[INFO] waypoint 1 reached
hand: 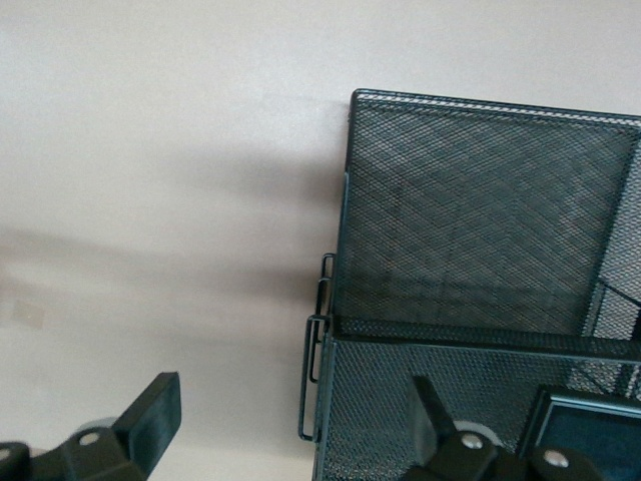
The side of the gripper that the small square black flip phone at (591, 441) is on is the right.
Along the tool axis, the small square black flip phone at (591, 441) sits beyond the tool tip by 6.4 centimetres.
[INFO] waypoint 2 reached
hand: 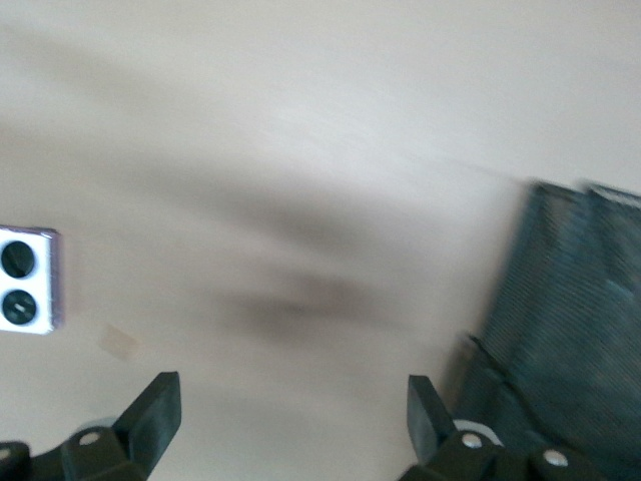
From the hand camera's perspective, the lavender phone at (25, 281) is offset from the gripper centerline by 1.0 centimetres up.
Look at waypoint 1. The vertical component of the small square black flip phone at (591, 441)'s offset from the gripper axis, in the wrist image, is 7.1 centimetres down.
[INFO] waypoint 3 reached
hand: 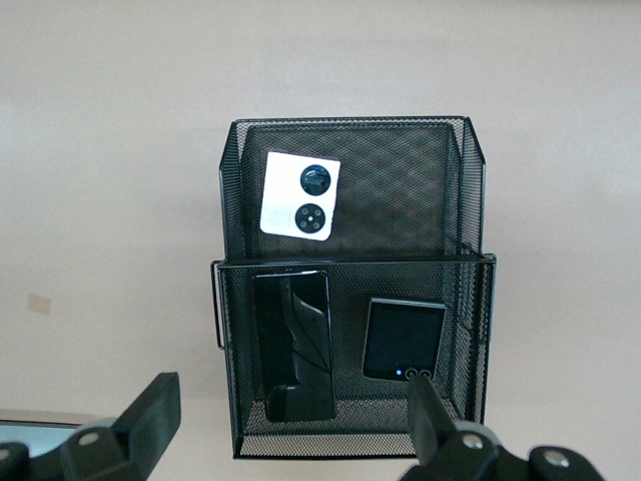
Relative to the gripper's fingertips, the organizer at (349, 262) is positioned 3.6 centimetres to the right, 2.1 centimetres up and 18.1 centimetres forward.
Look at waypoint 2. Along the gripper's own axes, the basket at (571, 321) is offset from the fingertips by 14.8 centimetres to the right, 1.1 centimetres up and 4.8 centimetres forward.
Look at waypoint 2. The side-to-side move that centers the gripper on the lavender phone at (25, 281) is 22.9 centimetres to the left.
